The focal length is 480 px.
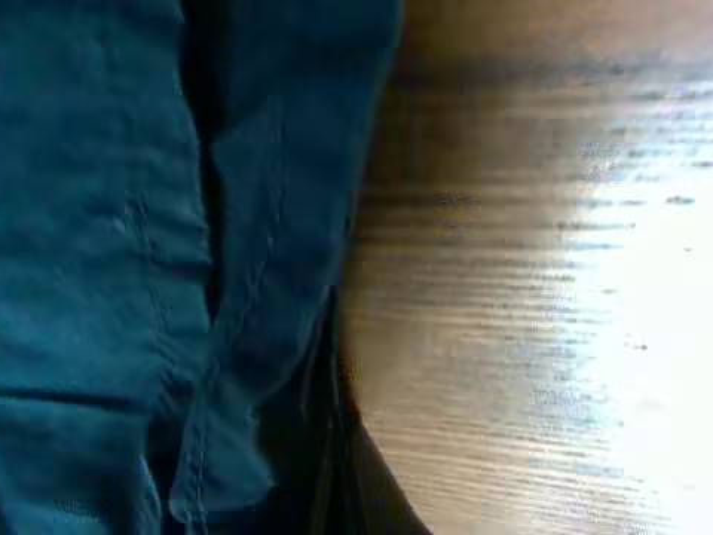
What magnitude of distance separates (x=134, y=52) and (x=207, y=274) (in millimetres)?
34

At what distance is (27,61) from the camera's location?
0.207ft

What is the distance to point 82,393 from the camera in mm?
100

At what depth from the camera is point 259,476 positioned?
10.1 cm

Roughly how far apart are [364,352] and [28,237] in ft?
0.200

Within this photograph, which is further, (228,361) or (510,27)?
(228,361)

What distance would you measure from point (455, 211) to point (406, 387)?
35 millimetres

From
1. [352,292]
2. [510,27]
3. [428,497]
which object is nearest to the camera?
[510,27]

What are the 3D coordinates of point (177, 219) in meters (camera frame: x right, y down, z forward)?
(-0.028, -0.007, 0.073)

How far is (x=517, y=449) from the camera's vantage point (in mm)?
88

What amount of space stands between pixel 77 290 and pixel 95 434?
42 millimetres

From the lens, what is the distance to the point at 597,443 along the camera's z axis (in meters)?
0.083

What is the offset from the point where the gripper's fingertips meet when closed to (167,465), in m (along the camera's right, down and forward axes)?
(-0.038, 0.010, 0.011)

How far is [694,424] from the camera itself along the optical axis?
0.077m

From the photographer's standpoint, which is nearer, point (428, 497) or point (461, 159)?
point (461, 159)

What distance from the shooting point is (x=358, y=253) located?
7.2 cm

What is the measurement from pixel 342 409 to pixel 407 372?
0.016 m

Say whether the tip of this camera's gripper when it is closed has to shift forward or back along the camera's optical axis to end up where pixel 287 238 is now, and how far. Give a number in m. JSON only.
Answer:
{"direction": "back", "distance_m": 0.024}

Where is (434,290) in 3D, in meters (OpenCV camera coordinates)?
(0.012, 0.003, 0.073)

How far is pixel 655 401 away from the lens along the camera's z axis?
0.076 metres

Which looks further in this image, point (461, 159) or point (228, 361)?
point (228, 361)

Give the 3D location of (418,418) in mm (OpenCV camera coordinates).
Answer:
(11, 28, 89)

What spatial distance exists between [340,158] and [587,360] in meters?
0.048

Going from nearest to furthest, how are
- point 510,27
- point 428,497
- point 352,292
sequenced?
point 510,27 → point 352,292 → point 428,497

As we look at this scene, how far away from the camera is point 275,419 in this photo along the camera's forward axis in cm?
9.1

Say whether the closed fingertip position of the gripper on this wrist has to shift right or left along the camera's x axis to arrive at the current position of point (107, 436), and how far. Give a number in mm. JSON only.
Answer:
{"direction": "left", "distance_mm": 52}

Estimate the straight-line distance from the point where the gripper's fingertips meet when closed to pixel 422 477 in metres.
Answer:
0.020
